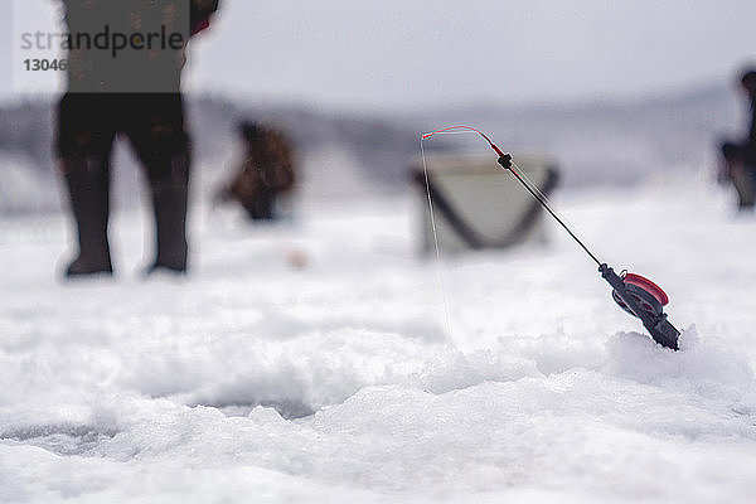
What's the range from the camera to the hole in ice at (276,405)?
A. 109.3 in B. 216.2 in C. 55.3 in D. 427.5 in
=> C
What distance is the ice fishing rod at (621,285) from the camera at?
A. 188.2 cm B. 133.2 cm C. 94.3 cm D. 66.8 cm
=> B
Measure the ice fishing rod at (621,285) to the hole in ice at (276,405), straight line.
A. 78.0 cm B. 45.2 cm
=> B
